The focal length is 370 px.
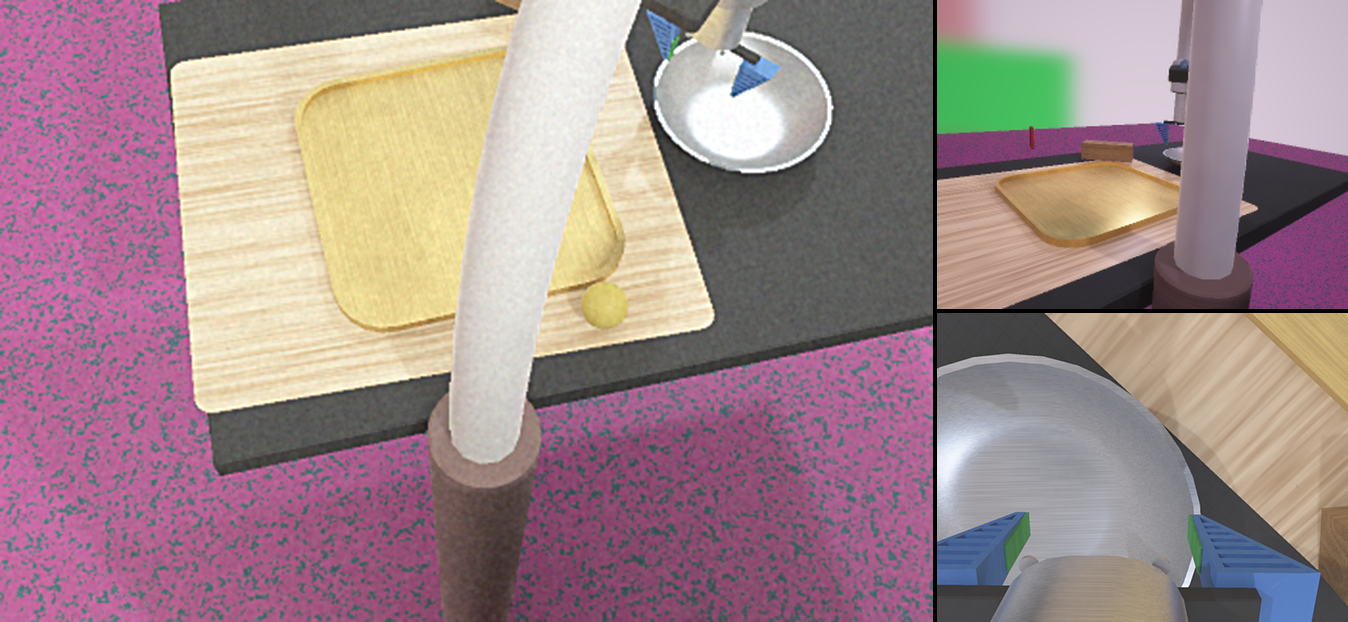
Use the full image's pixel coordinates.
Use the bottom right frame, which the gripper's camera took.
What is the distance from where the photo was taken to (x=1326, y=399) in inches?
7.49

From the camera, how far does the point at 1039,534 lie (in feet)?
0.667

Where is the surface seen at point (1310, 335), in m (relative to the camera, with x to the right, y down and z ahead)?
(0.082, -0.064, 0.178)

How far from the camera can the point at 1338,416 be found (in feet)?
0.633

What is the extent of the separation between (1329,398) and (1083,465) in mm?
132

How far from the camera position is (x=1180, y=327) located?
178 mm

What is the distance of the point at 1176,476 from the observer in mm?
172

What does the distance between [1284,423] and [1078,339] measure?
11.3 centimetres

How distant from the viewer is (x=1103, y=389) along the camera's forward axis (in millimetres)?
157

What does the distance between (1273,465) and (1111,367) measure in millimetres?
100

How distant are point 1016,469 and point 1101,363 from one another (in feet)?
0.230

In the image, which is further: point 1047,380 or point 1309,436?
point 1309,436

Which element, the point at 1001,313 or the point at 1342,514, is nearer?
the point at 1001,313

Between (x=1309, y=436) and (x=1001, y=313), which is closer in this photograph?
(x=1001, y=313)

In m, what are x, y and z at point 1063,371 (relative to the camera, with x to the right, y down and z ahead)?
(-0.033, -0.040, 0.152)

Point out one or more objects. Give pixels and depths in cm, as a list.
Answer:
- bowl (1060,462): 19.2 cm

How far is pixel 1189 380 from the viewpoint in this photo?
186 millimetres

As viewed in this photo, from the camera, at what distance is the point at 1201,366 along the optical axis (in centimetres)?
18.4
